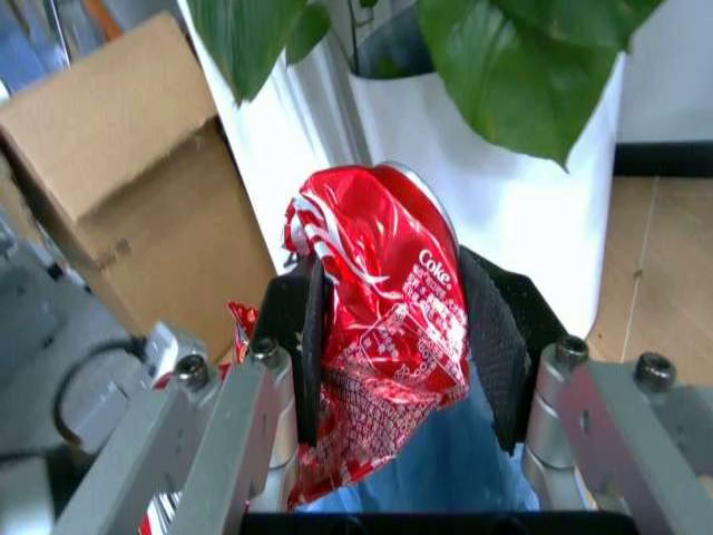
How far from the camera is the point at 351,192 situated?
0.12 m

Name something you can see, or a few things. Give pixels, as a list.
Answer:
- red can [384, 323]

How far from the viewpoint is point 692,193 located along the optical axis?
72.9 centimetres

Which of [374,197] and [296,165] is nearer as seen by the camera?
[374,197]

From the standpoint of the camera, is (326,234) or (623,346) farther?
(623,346)

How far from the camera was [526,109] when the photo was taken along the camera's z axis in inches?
12.05

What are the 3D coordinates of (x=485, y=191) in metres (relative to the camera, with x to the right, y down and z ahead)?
(0.167, -0.072, 0.448)

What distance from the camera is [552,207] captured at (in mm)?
454

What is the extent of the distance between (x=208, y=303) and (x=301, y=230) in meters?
0.83

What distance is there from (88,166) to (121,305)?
0.23m

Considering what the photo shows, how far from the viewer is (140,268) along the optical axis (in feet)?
2.50

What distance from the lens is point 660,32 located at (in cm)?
67.9

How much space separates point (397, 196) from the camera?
124mm

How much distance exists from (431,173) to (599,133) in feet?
0.67

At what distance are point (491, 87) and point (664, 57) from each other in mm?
650

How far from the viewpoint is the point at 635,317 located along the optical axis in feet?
2.00

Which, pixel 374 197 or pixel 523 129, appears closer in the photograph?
pixel 374 197

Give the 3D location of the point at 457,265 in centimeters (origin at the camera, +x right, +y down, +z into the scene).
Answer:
(3.7, -0.1, 12.5)
